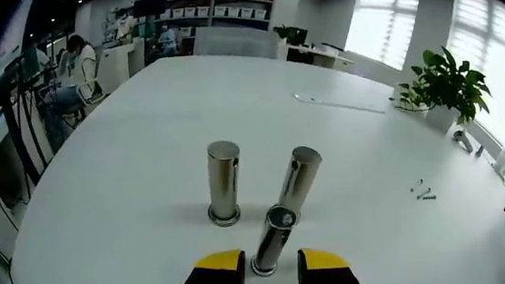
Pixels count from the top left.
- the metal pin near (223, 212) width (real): 19 mm.
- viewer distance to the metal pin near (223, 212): 141 mm.
